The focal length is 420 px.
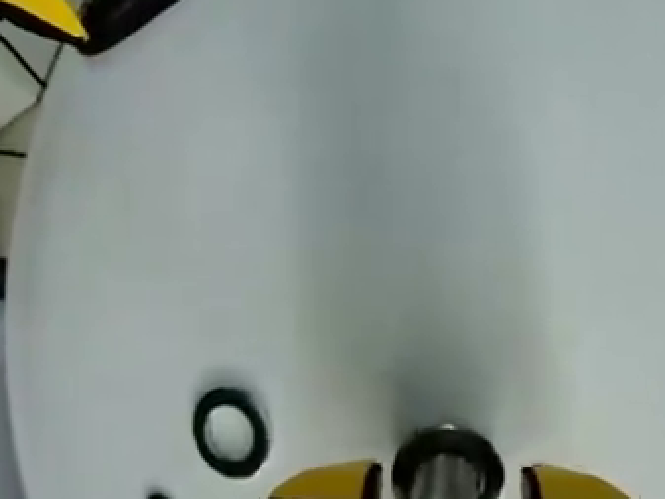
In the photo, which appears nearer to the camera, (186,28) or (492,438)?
(492,438)

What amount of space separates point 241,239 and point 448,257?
0.081 metres

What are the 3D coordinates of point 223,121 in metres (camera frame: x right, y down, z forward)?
(-0.053, -0.059, 0.186)

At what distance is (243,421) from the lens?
147 mm

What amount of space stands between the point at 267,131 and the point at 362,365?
0.106m

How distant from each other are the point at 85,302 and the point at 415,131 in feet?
0.574

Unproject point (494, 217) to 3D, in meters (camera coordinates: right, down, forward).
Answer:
(0.057, -0.012, 0.141)

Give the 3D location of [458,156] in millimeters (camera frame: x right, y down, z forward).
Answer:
(46, -36, 151)

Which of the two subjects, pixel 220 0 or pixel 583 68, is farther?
pixel 220 0

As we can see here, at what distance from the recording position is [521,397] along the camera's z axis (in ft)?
0.402

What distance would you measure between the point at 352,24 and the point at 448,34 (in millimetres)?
47

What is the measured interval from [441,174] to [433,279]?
4.0cm

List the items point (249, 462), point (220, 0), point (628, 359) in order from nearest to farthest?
point (628, 359)
point (249, 462)
point (220, 0)

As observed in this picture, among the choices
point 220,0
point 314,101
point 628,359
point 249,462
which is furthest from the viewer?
point 220,0

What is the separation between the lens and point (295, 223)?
16.1cm

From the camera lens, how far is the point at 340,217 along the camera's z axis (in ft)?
0.514

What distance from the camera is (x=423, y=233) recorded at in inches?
5.77

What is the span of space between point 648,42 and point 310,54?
16.3 centimetres

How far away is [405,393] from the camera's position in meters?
0.134

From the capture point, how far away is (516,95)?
0.152m

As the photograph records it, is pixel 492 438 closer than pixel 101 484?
Yes

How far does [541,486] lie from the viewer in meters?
0.078

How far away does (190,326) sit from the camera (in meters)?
0.163
